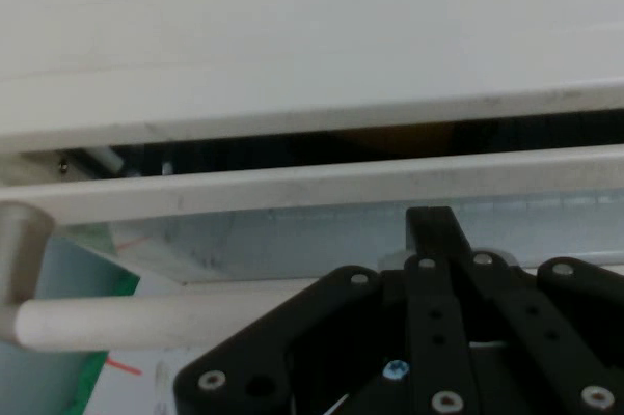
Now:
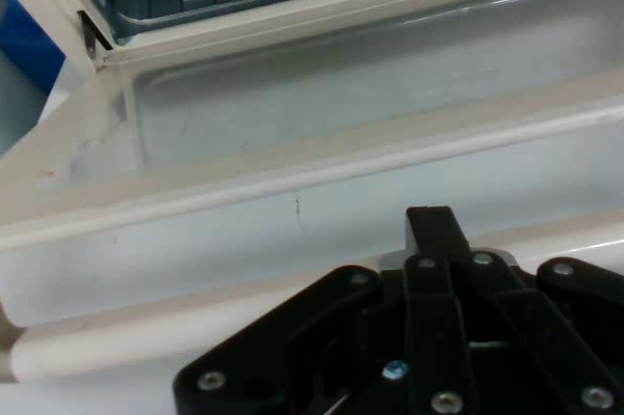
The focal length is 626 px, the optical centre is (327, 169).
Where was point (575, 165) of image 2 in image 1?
out of view
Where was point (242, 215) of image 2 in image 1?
out of view
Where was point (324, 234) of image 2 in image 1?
out of view
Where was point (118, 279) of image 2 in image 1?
out of view
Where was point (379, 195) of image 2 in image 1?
out of view
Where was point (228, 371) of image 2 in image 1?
on the gripper
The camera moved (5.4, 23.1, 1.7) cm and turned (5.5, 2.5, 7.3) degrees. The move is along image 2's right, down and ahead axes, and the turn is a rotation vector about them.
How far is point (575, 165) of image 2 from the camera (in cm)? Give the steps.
Same point in image 1: out of view, so can't triangulate
Estimated depth ≈ 39.3 cm
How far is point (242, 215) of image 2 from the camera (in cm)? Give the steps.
Same point in image 1: out of view, so can't triangulate
Estimated depth ≈ 42.0 cm
